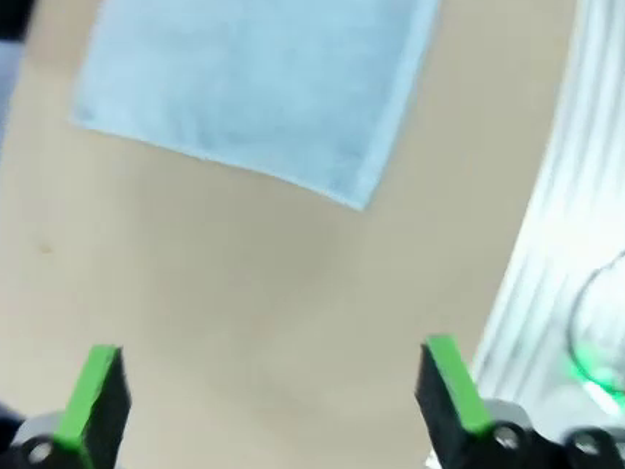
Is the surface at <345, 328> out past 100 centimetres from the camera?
No.
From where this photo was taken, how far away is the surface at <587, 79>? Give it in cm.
56.9 centimetres.
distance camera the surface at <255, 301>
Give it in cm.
53.3 centimetres.
